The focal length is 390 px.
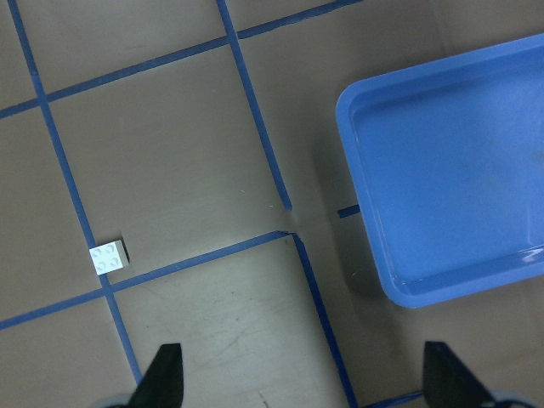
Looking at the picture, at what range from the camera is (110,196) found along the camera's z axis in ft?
1.56

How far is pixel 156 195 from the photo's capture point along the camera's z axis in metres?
0.48

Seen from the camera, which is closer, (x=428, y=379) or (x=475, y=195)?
(x=428, y=379)

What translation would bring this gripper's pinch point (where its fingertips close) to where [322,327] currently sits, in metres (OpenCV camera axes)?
(0.045, 0.093, 0.320)

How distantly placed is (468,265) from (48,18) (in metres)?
0.59

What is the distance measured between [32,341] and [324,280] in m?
0.37

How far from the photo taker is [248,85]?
0.47 metres

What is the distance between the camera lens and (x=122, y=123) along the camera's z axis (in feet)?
1.55

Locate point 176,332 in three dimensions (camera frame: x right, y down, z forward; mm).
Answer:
(-122, 159, 482)

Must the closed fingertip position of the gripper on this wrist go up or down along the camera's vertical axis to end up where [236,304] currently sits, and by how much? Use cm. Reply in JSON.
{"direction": "down", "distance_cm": 6.5}

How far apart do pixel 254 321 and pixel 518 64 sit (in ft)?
1.45

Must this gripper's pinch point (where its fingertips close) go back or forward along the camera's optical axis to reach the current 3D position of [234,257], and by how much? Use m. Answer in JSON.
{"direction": "forward", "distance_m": 0.318}

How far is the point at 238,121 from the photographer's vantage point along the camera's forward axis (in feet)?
1.55

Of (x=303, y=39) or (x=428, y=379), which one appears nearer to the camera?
(x=428, y=379)

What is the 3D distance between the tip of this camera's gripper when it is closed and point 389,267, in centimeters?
30.7

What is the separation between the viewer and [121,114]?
473mm

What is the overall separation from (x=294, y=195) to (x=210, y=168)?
0.350 feet

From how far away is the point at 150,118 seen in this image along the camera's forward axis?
0.47m

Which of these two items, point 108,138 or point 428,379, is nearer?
point 428,379

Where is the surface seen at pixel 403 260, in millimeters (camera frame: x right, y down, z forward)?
(154, 69, 475)

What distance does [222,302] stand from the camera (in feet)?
1.57

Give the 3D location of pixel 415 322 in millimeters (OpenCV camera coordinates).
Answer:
(170, 145, 479)

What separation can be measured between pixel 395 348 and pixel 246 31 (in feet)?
1.39

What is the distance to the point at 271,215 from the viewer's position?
0.48 metres

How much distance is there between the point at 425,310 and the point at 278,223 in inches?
8.18
